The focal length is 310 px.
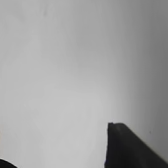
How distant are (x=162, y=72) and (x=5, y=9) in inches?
7.22

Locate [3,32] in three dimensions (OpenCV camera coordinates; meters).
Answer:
(-0.090, -0.058, 0.337)

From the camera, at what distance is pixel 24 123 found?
347 mm

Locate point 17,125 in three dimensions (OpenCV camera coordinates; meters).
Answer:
(-0.077, 0.048, 0.348)

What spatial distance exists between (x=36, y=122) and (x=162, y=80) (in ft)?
0.473

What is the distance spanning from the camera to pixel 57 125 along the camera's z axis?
34.5 cm

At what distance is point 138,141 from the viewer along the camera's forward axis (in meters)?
0.104

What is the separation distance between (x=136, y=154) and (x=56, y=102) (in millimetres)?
251

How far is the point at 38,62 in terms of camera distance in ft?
1.110

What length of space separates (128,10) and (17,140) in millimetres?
190

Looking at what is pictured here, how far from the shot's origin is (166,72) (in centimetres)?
33.0

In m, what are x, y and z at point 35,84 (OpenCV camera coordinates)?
(-0.055, 0.001, 0.341)

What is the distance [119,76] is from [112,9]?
0.072 metres

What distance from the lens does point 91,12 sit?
1.077 feet

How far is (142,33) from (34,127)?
15.6cm

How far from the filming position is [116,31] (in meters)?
0.329

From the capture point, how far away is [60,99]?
13.43 inches

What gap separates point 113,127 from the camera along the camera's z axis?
0.115m
